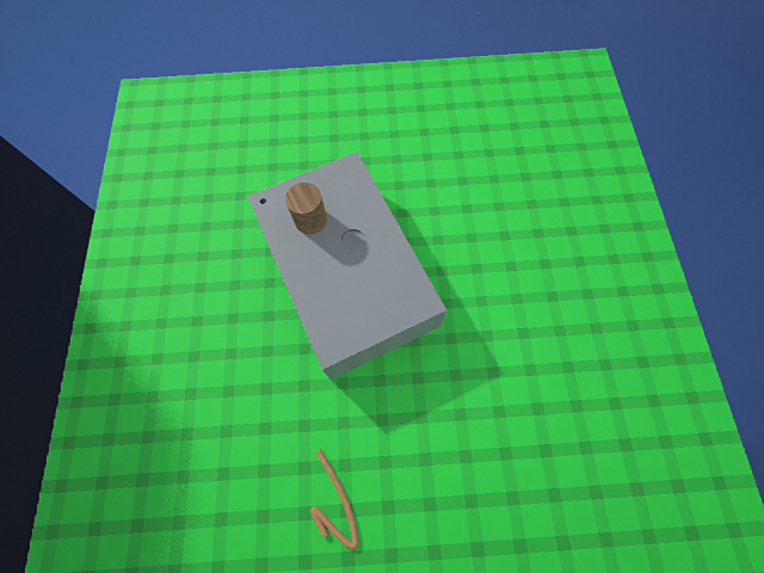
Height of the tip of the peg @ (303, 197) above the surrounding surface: 0.038 m
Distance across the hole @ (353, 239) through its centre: 0.022 m
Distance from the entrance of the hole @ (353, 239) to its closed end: 0.003 m
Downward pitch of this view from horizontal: 69°
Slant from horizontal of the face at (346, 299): 0°
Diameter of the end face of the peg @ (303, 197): 0.031 m
